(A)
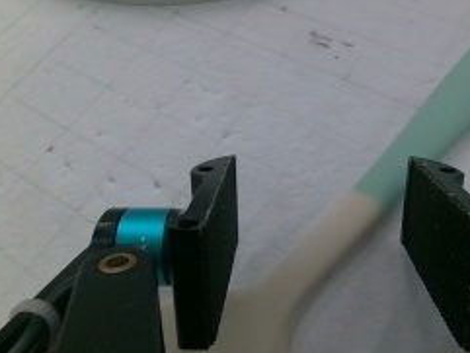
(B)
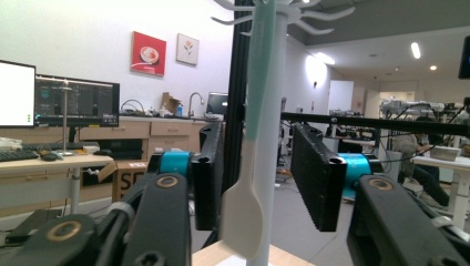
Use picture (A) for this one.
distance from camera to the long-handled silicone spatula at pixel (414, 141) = 0.111 meters
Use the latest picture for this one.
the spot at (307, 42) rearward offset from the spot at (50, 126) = 3.818 meters
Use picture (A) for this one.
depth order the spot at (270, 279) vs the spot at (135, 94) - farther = the spot at (135, 94)
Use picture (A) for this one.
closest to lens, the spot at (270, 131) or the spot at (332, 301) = the spot at (332, 301)
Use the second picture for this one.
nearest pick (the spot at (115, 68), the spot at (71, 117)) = the spot at (71, 117)
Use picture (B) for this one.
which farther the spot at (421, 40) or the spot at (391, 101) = the spot at (421, 40)
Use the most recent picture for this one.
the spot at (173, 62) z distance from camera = 3.277 meters
